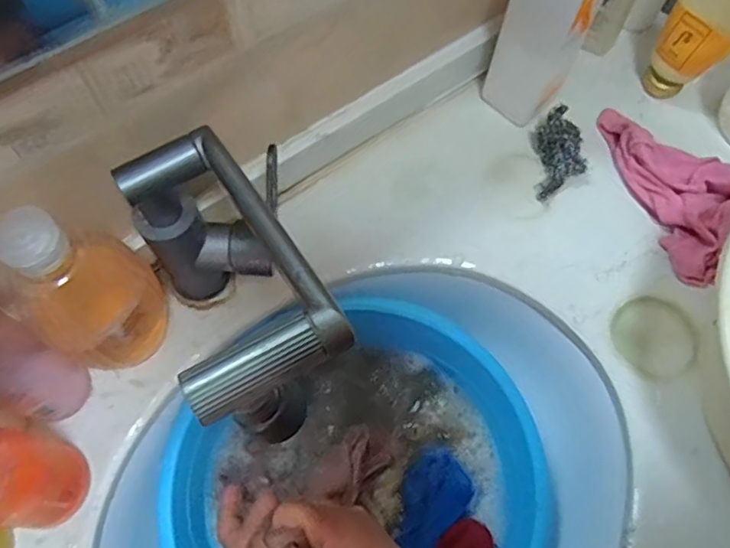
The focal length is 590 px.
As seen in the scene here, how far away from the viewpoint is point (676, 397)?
48.9 cm

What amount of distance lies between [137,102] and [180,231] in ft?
0.298

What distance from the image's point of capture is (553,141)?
0.560m

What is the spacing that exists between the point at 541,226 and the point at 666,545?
279 millimetres

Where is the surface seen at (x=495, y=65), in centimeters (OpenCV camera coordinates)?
(12.3, -19.7, 55.7)

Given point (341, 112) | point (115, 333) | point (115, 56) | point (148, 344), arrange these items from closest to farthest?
point (115, 56), point (115, 333), point (148, 344), point (341, 112)

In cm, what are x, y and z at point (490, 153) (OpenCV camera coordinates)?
(12.4, -11.9, 58.4)

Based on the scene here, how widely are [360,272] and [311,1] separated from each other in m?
0.241

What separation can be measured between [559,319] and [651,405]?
0.330ft

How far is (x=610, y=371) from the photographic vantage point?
0.502m

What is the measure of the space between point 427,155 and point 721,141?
0.296 metres

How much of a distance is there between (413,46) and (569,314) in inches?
10.80

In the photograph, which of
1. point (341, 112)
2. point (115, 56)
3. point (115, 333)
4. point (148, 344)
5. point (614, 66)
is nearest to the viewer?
point (115, 56)

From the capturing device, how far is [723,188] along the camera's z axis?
0.531m

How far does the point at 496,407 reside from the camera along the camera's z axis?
1.750ft

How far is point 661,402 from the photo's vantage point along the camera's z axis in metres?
0.490

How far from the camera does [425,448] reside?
0.549 meters

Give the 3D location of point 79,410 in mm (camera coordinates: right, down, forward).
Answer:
(-228, 109, 472)

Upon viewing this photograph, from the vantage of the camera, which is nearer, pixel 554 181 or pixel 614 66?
pixel 554 181

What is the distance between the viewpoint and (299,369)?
267 mm

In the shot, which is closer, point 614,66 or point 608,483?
point 608,483

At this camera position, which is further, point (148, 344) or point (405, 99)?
point (405, 99)

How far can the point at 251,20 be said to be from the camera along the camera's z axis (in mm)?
378
